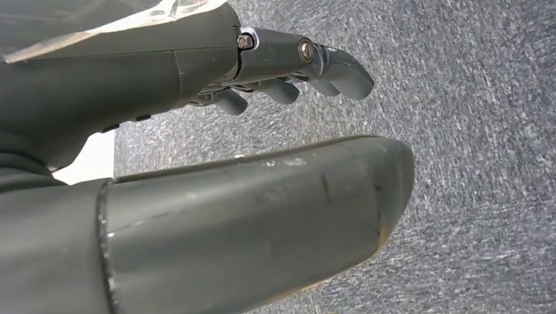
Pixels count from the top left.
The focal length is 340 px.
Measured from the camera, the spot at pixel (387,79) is 25 inches away.
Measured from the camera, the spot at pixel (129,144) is 51 inches away.
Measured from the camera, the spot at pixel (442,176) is 22 inches away.
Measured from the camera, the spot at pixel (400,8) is 25 inches away.
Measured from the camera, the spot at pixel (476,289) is 19 inches away.
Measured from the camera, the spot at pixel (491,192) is 20 inches away.
